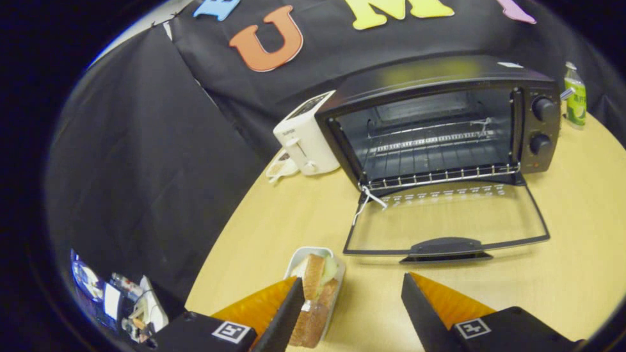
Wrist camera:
Question: Find the depth of the toaster oven at <443, 123>. Use inches. Round it. Tell me briefly.
Answer: About 15 inches from the camera.

Question: Tell me if the spot at <292, 103> is beyond 20 inches from the camera.
Answer: Yes

Question: depth from camera for the spot at <392, 129>
Use inches. Round it. Tell me briefly.
Answer: Roughly 17 inches.

Question: How far from the camera would you say the spot at <473, 182> is in inches? Round it. Tell me briefly.
Answer: Depth: 10 inches.

Question: Please compare the spot at <399, 271> and the spot at <203, 175> and say which is nearer to the camera. Answer in a sentence.
Answer: The nearer one is the spot at <399, 271>.

